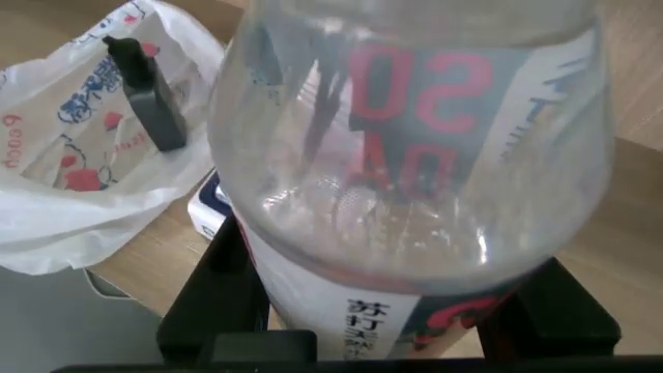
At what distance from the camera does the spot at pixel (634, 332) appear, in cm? 33.7 cm
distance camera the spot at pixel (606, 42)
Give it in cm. 38.9 cm
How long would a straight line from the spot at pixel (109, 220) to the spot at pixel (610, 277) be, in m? 0.534 m
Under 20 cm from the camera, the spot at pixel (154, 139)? no
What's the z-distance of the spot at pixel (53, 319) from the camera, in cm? 97.5 cm
